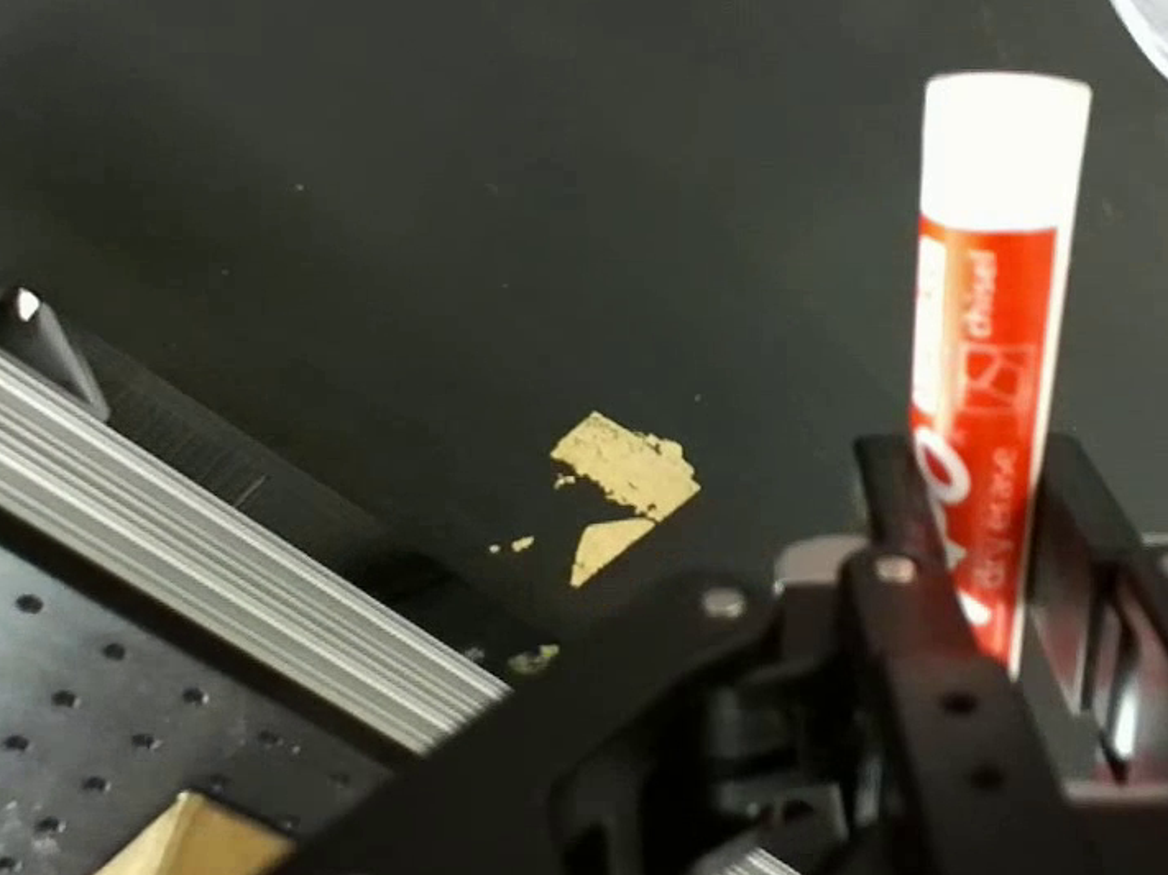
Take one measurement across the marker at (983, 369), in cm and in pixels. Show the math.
Actual span ≈ 1.7 cm
Opposite edges: (912, 360), (1054, 378)
Apparent span = √((1054 − 912)² + (378 − 360)²) = 143 px
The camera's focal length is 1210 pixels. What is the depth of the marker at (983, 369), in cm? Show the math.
Distance from the camera = focal length × actual span / apparent span = 1210 × 1.7 / 143 = 14.4 cm
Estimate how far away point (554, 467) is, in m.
0.430
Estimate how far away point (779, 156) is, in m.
0.372
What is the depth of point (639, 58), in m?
0.350
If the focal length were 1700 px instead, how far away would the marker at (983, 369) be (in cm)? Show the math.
Distance from the camera = focal length × actual span / apparent span = 1700 × 1.7 / 143 = 20.2 cm
